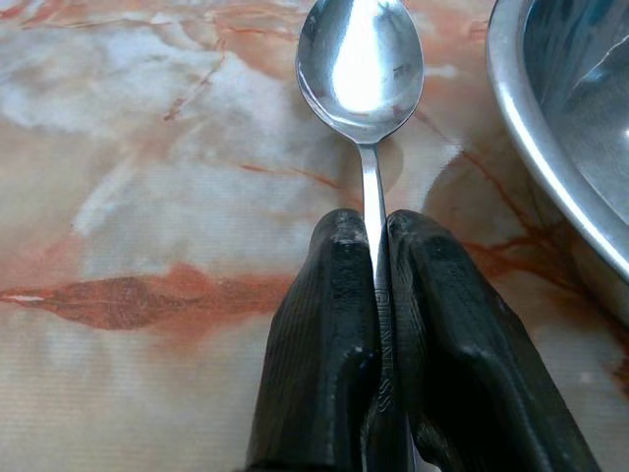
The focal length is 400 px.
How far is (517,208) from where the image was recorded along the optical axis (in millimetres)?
123

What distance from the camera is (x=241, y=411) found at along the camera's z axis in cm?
9.6

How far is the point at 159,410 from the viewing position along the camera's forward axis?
0.317 ft

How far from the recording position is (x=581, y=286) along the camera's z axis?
108 mm

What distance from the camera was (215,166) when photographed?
0.453ft

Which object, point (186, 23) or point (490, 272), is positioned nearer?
point (490, 272)

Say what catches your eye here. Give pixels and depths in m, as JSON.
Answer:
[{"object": "steel spoon", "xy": [360, 58], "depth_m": 0.142}]

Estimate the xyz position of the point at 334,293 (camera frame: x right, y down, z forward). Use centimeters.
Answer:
(0.3, 1.0, 6.5)

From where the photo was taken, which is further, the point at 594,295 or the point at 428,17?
the point at 428,17

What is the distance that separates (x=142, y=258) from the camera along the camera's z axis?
120mm

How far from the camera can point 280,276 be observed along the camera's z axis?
0.114 meters

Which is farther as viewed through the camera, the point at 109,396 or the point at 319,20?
the point at 319,20

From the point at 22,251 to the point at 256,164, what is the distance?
79 millimetres

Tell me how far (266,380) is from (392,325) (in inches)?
1.46

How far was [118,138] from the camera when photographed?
0.148 m

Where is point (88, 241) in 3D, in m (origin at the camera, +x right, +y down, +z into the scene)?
(-0.071, 0.003, 0.124)

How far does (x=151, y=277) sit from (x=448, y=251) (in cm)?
8.4

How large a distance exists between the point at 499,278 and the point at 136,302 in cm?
10.3
